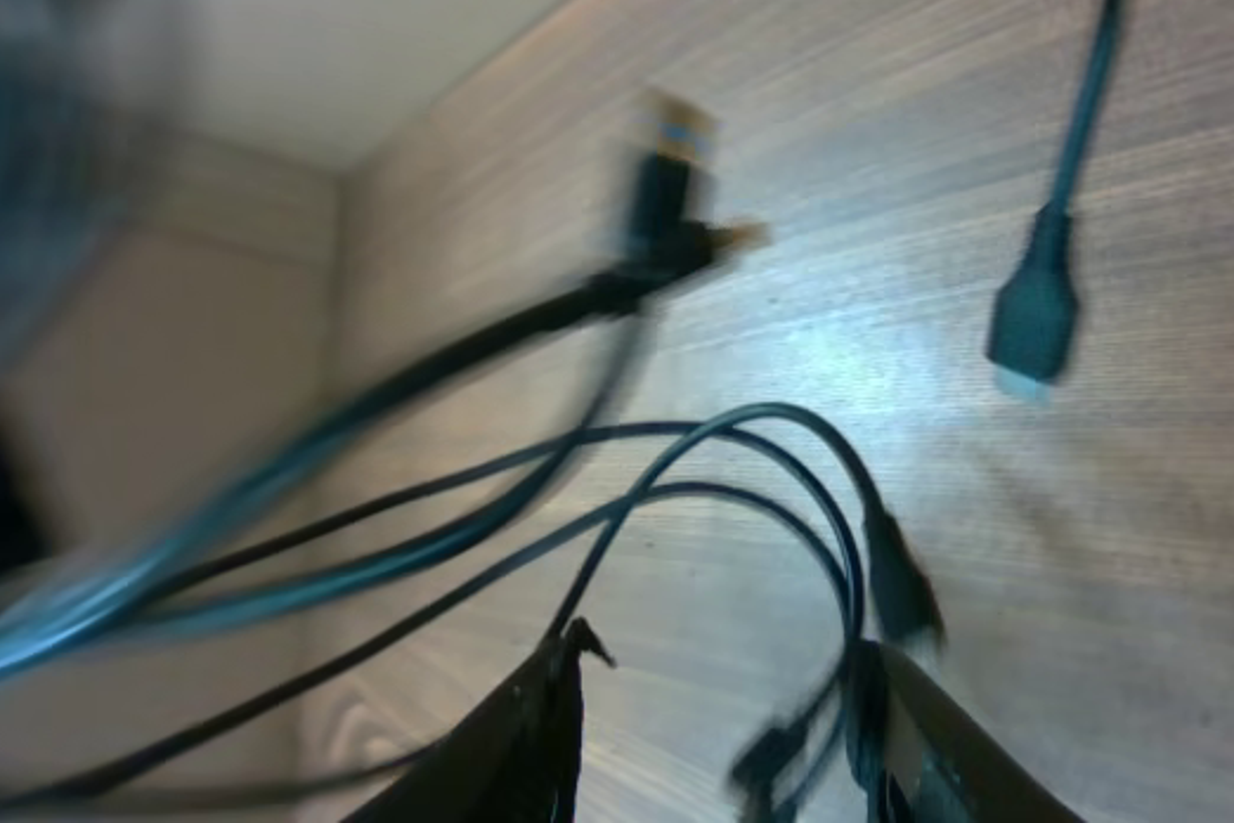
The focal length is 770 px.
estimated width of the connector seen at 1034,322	1.2 in
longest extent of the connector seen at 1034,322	2.9 in
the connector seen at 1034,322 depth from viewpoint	11.7 in
